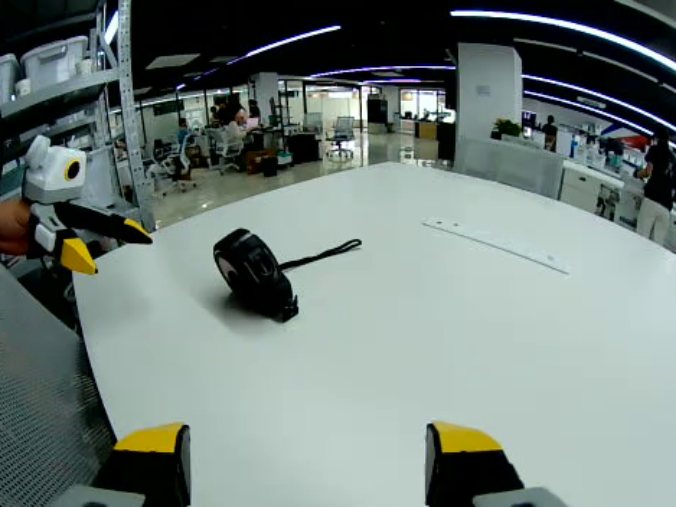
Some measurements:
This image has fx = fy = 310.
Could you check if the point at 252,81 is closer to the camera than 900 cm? yes
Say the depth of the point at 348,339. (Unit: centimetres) about 29.4 cm
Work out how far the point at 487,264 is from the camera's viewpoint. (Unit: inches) about 17.1 in
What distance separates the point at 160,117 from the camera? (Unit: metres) about 4.590 m
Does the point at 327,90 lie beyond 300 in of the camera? no
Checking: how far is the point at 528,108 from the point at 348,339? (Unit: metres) about 7.028 m
